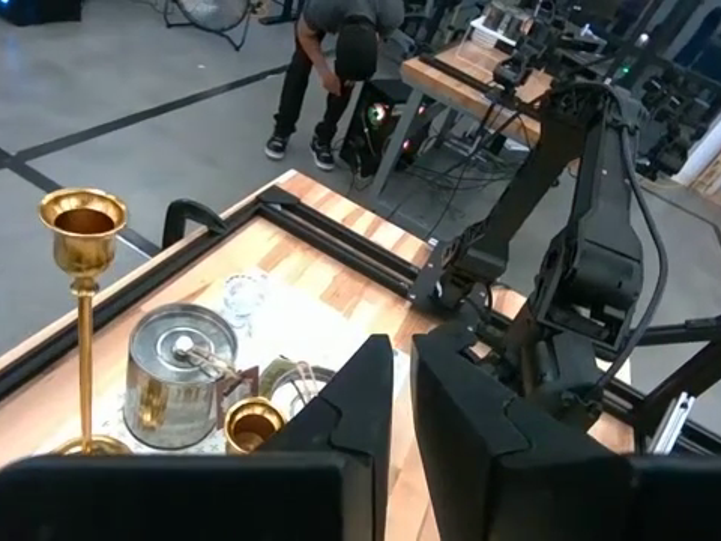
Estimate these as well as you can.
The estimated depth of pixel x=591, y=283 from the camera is 42 centimetres.
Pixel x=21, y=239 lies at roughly 176 centimetres from the camera.
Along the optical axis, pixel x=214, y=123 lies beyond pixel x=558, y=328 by 241 centimetres.
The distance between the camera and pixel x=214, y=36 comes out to 384 centimetres.
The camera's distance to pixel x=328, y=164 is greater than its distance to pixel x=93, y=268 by 268 centimetres.
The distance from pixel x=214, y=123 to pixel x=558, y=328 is 277 centimetres.
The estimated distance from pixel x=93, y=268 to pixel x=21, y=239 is 192 centimetres.
